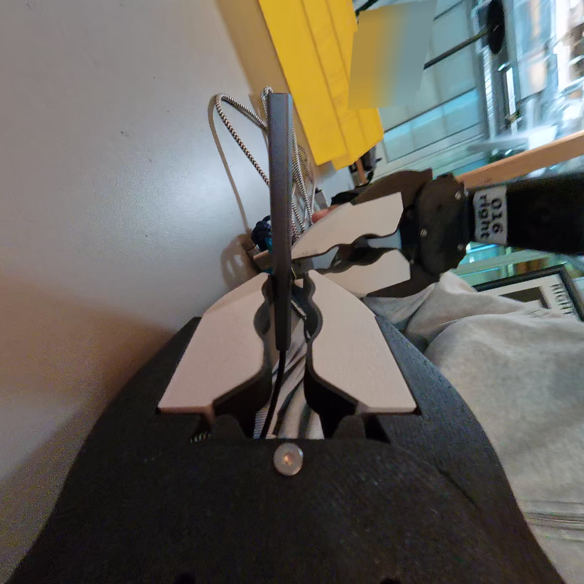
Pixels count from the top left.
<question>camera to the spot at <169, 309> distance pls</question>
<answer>I'd say 0.11 meters.</answer>
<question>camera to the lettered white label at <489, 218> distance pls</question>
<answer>I'd say 0.18 meters.</answer>
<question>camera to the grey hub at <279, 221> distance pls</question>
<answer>I'd say 0.11 meters.</answer>
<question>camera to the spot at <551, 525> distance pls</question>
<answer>I'd say 0.20 meters.</answer>
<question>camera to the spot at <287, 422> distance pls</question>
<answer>I'd say 0.17 meters.</answer>
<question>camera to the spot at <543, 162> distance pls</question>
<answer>I'd say 2.17 meters.</answer>
